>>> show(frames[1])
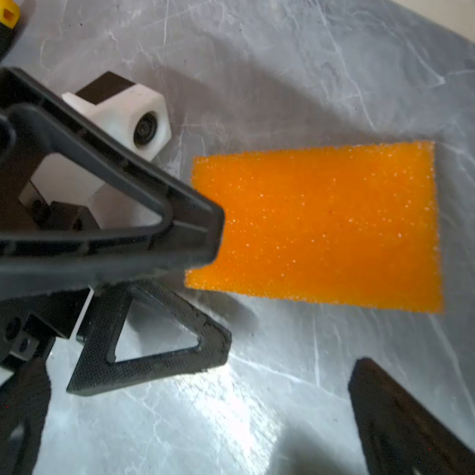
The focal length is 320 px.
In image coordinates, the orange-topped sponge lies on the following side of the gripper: right.
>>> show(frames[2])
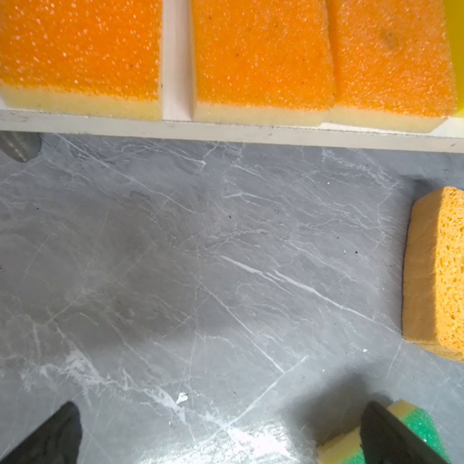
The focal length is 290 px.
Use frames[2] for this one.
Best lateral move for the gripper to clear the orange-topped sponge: right.
